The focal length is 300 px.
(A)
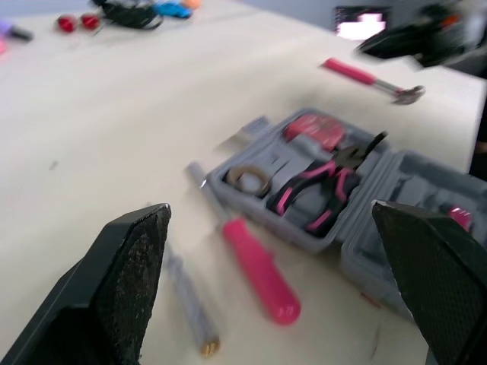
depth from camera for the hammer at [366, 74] About 511 mm
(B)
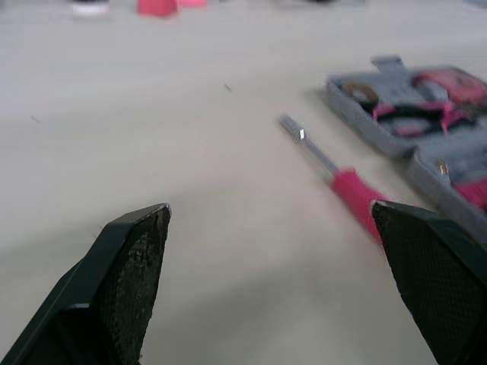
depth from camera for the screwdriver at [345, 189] About 205 mm
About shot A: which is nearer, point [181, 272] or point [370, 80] Point [181, 272]
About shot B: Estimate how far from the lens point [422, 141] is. About 241 mm
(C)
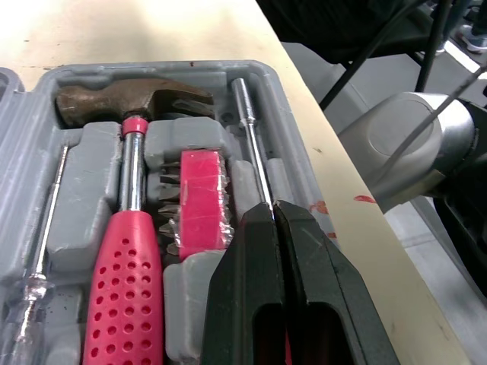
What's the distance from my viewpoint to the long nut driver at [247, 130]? About 140 mm
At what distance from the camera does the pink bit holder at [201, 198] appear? About 111 mm
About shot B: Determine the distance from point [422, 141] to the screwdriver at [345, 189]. About 92 mm
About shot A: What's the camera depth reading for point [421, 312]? About 76 mm
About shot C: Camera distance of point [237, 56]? About 198 mm
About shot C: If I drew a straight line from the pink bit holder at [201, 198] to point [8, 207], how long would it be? About 67 mm
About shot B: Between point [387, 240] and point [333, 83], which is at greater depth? Point [333, 83]
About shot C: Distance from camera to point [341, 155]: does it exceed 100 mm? Yes
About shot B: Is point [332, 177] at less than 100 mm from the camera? No
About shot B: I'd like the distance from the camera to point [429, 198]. About 216 mm
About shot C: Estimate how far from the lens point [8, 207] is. About 103 mm
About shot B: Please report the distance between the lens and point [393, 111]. About 269 mm
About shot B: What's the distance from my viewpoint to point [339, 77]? About 308 mm
